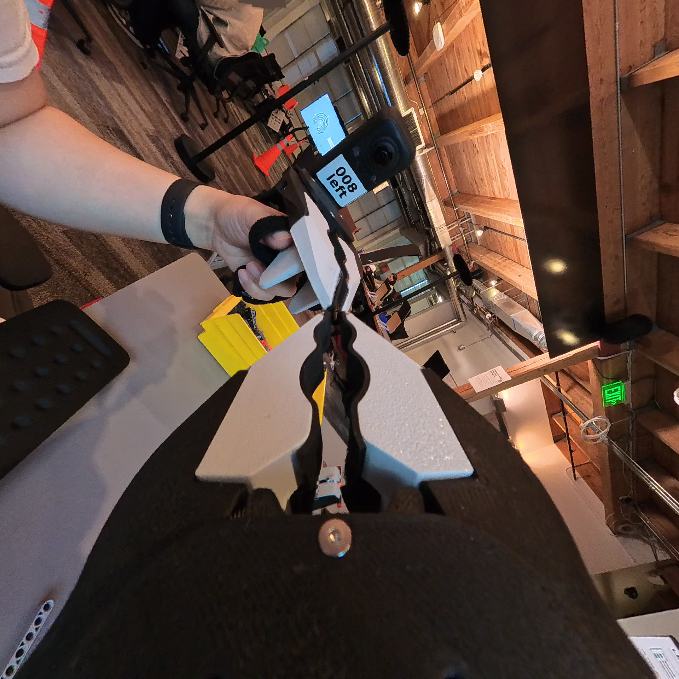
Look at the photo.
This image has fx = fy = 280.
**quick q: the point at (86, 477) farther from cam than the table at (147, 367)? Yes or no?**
No.

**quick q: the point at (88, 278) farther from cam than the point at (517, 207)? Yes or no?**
No.

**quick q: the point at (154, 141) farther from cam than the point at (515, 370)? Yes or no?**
No.

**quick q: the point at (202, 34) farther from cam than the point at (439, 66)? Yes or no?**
No.

